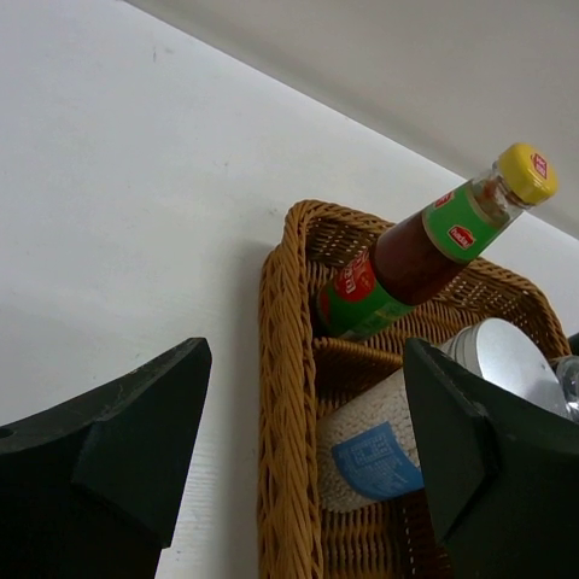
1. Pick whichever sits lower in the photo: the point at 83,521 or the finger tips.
The point at 83,521
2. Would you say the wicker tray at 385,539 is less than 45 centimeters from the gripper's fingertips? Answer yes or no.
Yes
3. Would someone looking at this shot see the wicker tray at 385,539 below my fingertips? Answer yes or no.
Yes
